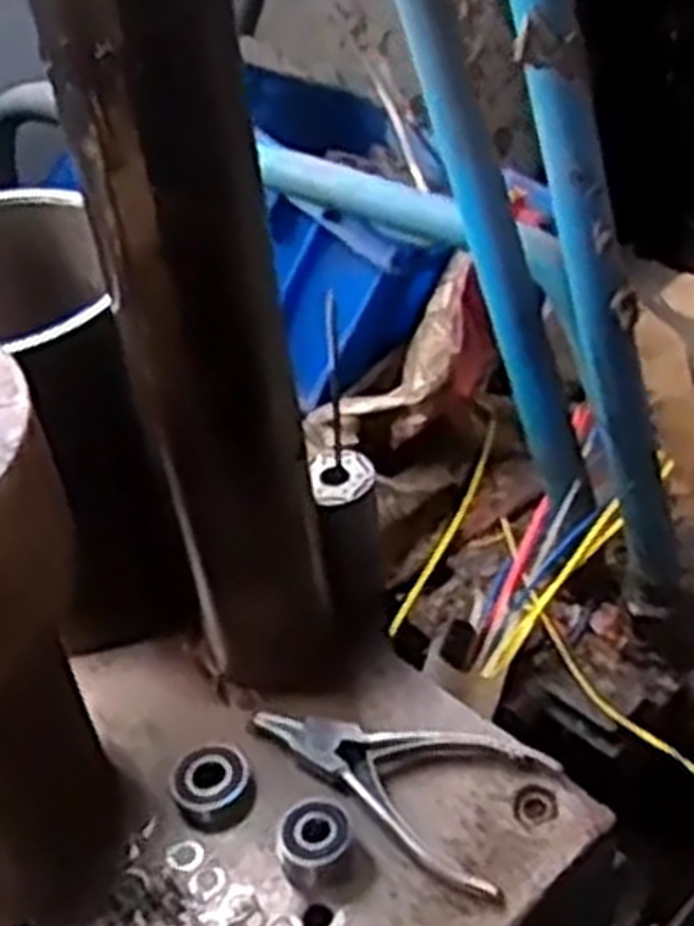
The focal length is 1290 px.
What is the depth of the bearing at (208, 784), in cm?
57.0
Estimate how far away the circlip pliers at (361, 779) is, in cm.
57.1
